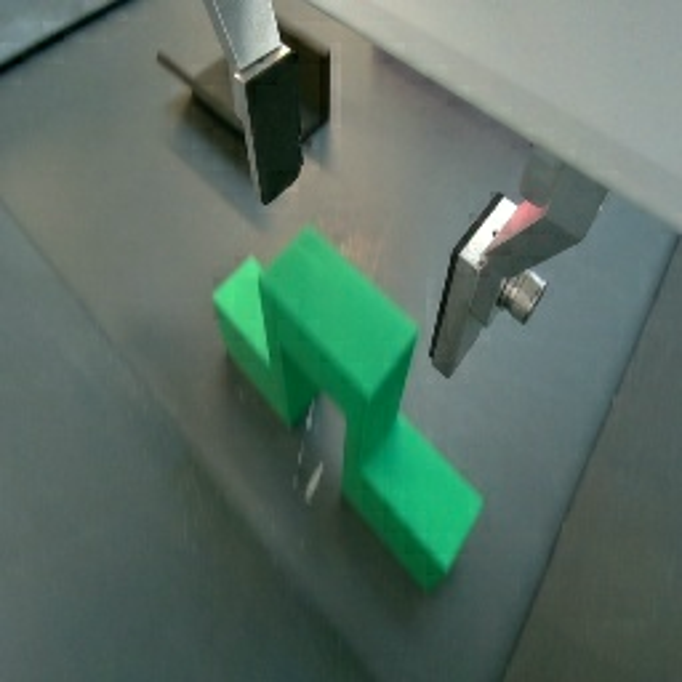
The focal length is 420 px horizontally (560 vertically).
Q1. Work out how far the point at 547,566 is from the camera's viewpoint.
1) 69mm
2) 221mm
3) 124mm
A1. 2

Q2. Measure how far the point at 646,454 and the point at 384,486 are from each other.
1) 145mm
2) 97mm
A2. 1

Q3. In terms of depth, which comes first from the camera: the point at 619,467 or the point at 384,486?
1) the point at 384,486
2) the point at 619,467
A3. 1

Q4. which is deeper the point at 646,454 or the point at 30,201
1) the point at 646,454
2) the point at 30,201
A4. 2

Q5. If I'm looking through this camera, how far away is the point at 582,534?
1) 73mm
2) 124mm
3) 363mm
4) 213mm
A5. 4

Q6. Say the depth of the point at 630,281.
1) 302mm
2) 157mm
A6. 1

